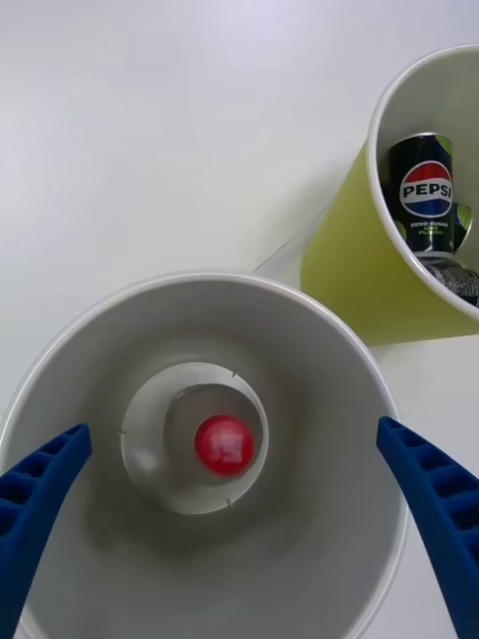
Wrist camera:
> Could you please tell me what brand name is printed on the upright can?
Pepsi
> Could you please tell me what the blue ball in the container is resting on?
The ball is actually red, and it is resting at the bottom of the container.
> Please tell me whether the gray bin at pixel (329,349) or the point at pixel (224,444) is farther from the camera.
point at pixel (224,444)
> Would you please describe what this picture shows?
Two blue gripper fingers flank a round container with a red ball inside, next to a yellow-green container holding dark drink cans on a white surface.
